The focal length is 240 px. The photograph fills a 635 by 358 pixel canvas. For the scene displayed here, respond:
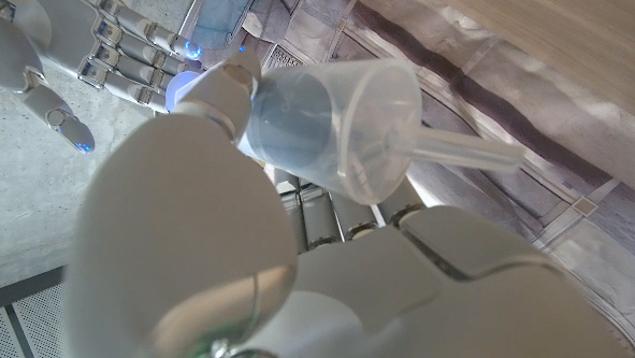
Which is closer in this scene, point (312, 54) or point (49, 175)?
point (312, 54)

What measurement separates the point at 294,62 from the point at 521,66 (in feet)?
1.702

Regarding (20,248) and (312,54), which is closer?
(312,54)

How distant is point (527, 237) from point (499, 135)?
0.650 feet

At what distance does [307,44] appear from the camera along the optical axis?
2.259 ft

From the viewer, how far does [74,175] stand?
847 millimetres

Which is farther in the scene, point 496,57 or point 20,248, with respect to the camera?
point 20,248

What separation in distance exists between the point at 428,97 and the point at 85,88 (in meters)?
1.007

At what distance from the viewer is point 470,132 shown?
0.511 meters

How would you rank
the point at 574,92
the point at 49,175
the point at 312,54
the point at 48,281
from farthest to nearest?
1. the point at 48,281
2. the point at 49,175
3. the point at 312,54
4. the point at 574,92

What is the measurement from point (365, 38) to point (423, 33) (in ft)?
0.390

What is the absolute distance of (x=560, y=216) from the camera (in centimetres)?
48.7

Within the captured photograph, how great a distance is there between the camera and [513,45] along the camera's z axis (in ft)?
1.576

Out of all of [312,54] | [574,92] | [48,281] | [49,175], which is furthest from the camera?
[48,281]

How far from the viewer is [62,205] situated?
0.875 metres

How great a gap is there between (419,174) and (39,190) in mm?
1229

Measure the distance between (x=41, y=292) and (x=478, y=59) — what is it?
65.81 inches

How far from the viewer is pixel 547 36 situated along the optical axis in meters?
0.381

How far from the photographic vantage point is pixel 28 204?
782mm

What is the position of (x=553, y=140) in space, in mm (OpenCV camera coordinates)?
(432, -64, 472)

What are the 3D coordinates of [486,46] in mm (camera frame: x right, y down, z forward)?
(326, -235, 498)

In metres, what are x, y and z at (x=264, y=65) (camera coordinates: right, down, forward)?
(-0.168, -0.327, 0.755)

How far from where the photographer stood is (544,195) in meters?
0.493
